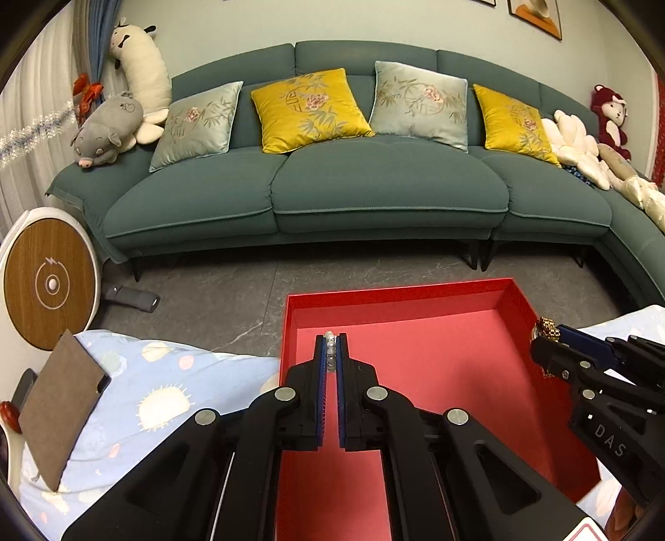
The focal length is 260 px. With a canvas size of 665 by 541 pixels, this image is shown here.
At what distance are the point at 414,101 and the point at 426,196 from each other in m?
0.516

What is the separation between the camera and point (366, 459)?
16.4 centimetres

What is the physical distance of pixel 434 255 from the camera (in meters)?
0.960

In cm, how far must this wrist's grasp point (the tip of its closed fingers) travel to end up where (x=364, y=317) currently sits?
12.7

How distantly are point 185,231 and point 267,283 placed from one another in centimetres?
34.5

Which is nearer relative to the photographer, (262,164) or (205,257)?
(262,164)

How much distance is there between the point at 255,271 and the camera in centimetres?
95.1

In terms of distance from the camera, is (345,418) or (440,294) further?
(440,294)

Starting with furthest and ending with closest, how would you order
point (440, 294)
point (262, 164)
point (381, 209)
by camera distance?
1. point (262, 164)
2. point (381, 209)
3. point (440, 294)

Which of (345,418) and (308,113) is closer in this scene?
(345,418)

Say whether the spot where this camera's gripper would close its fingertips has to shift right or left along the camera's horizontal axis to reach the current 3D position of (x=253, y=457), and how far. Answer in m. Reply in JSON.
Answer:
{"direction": "left", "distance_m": 0.020}

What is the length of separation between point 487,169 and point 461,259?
1.250 ft

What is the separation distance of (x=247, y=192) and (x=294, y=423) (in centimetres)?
68.2

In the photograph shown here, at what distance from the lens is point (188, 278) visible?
0.942 metres

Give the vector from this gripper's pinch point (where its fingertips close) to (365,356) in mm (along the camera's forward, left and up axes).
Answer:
(104, -30, -38)

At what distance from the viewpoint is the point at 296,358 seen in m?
0.235

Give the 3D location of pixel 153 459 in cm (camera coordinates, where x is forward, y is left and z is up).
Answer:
(4.4, 4.9, -4.9)

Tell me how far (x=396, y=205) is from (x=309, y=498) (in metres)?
0.636

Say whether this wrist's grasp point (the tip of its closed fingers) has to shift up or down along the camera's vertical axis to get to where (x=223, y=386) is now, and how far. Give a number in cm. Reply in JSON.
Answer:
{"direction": "down", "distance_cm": 6.4}

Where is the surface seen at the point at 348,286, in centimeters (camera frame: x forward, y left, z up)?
(86.5, -5.0, -2.4)

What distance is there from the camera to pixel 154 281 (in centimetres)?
93.5

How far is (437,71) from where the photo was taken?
88.9 cm

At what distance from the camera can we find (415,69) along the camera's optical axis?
78.6cm

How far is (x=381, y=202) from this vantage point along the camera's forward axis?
0.635m

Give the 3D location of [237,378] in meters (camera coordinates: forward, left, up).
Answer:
(0.217, 0.090, -0.092)

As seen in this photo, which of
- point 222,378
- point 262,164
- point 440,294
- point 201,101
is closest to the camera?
point 222,378

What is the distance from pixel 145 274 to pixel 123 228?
1.247 ft
